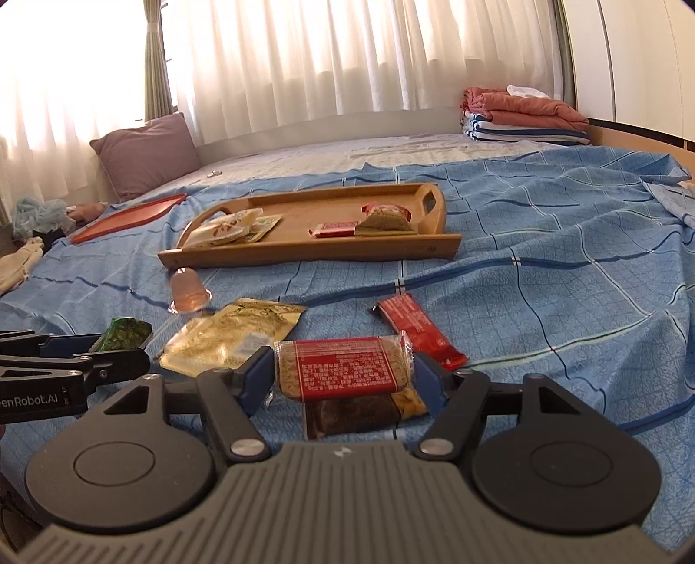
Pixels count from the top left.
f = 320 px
Between the cracker pack seen at <343, 367> and the spot at pixel <558, 306>, the greater distance from the camera belongs to the spot at pixel <558, 306>.
The depth of the spot at pixel <197, 42> is 1.38 metres.
In this image, the depth of the spot at pixel <398, 119> is roughly 1.52 metres.
Measured point to point, the spot at pixel <129, 281> and the cracker pack seen at <343, 367> are 0.37 metres apart.
